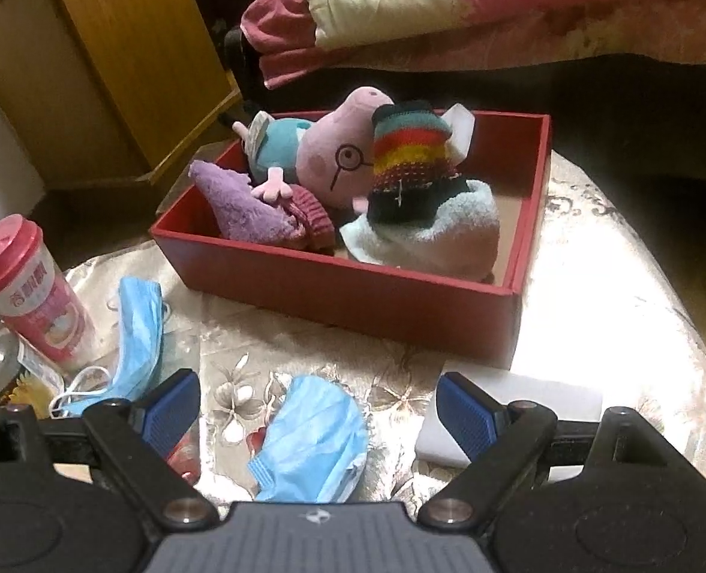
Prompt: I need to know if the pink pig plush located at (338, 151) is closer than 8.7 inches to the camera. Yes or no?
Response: No.

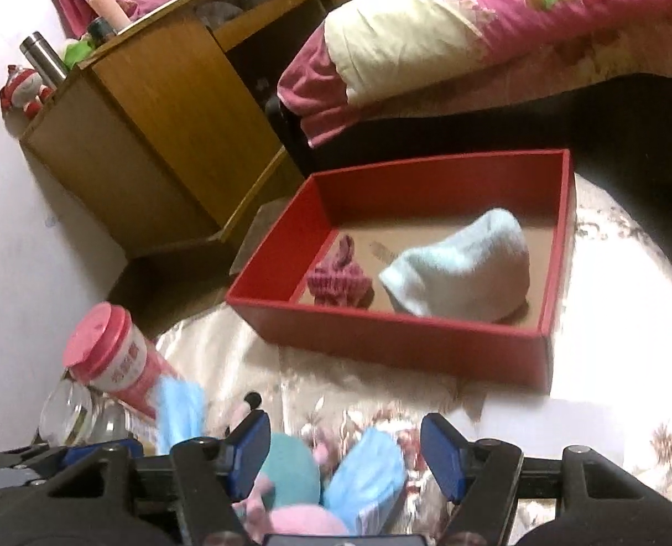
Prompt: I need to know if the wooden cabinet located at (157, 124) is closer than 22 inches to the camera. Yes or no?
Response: No.

